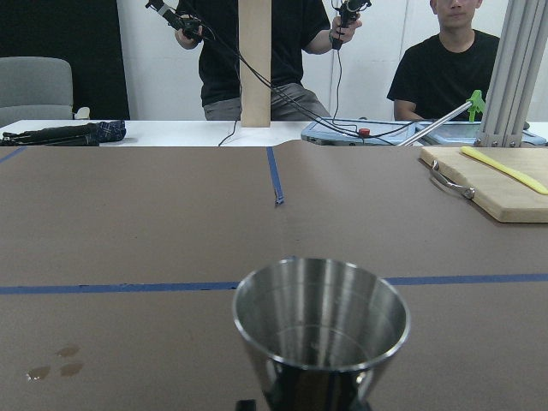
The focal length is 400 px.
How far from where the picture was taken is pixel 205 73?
1.579m

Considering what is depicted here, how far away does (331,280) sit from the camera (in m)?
0.139

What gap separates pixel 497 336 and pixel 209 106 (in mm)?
1444

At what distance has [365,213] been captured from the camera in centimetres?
44.5

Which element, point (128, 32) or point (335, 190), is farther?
point (128, 32)

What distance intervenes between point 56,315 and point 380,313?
24.6 cm

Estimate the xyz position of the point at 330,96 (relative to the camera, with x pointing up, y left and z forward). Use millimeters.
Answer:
(710, -354, 2537)

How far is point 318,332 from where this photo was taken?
0.144 meters

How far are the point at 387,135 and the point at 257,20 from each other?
0.500m

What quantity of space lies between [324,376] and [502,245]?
0.345 metres

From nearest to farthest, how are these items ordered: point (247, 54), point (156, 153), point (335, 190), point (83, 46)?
point (335, 190), point (156, 153), point (247, 54), point (83, 46)

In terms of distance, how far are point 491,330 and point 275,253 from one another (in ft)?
0.588

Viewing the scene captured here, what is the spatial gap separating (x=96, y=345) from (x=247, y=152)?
0.438 m

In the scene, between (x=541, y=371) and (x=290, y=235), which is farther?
(x=290, y=235)

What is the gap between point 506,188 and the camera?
1.538 feet

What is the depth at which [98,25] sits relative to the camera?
2.128 meters

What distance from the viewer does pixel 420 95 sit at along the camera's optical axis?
1.747 metres

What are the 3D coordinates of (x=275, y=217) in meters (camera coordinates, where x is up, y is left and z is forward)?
(-0.010, -0.001, 0.433)

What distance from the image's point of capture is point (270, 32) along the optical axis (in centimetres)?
116.3

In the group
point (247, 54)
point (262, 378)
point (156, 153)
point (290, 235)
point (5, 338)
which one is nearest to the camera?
point (262, 378)

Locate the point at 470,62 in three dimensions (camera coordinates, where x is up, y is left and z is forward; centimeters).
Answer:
(60.8, -82.2, 166.7)

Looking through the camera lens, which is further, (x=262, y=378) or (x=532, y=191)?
(x=532, y=191)

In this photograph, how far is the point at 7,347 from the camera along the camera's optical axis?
252 mm
